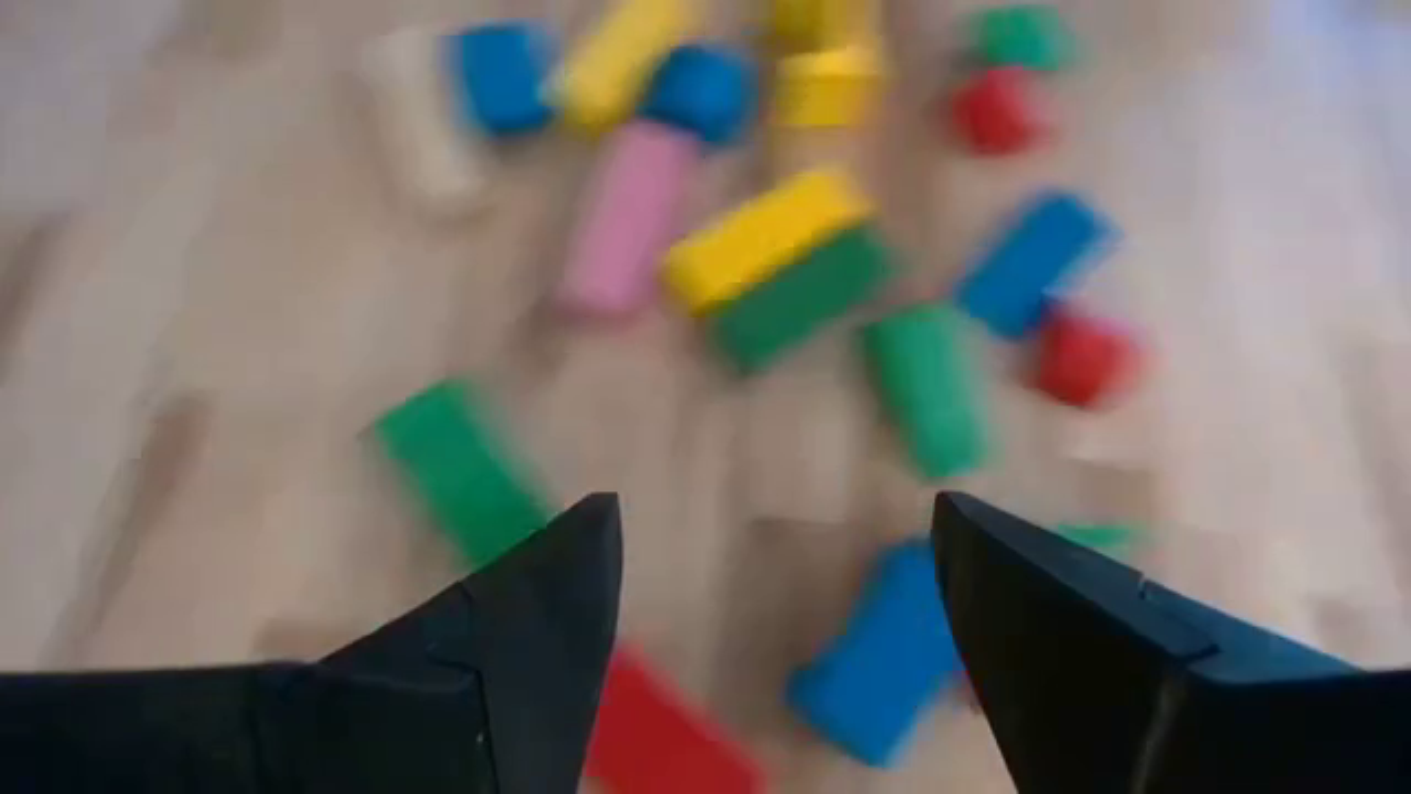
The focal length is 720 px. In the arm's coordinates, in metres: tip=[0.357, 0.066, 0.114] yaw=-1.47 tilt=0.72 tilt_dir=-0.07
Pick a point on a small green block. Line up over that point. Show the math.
Small green block: at (437, 437)
Where the gripper would land: (693, 592)
Error right in the picture: about -0.077 m
Error up in the picture: about 0.039 m
Picture right, in the arm's axes = (cos(yaw), sin(yaw)) = (cos(-1.47), sin(-1.47)) = (0.101, -0.995)
Picture up, in the arm's axes = (-sin(yaw), cos(yaw)) = (0.995, 0.101)
Move = error right * picture right + error up * picture up = -0.077 * (0.101, -0.995) + 0.039 * (0.995, 0.101) = (0.031, 0.081) m
New position = tip + move = (0.357, 0.066) + (0.031, 0.081) = (0.388, 0.147) m
Length of the move = sqrt(0.031^2 + 0.081^2) = 0.087 m
Lined up to begin with (within 0.02 m)? 0.087 >= 0.02, so no
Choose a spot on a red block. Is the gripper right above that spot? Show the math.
Red block: at (997, 117)
Where the gripper would land: (693, 592)
Error right in the picture: about 0.119 m
Error up in the picture: about 0.187 m
Picture right, in the arm's axes = (cos(yaw), sin(yaw)) = (cos(-1.47), sin(-1.47)) = (0.101, -0.995)
Picture up, in the arm's axes = (-sin(yaw), cos(yaw)) = (0.995, 0.101)
Move = error right * picture right + error up * picture up = 0.119 * (0.101, -0.995) + 0.187 * (0.995, 0.101) = (0.198, -0.100) m
New position = tip + move = (0.357, 0.066) + (0.198, -0.100) = (0.555, -0.034) m
Length of the move = sqrt(0.198^2 + (-0.100)^2) = 0.222 m
Lined up (within 0.02 m)? 0.222 >= 0.02, so no
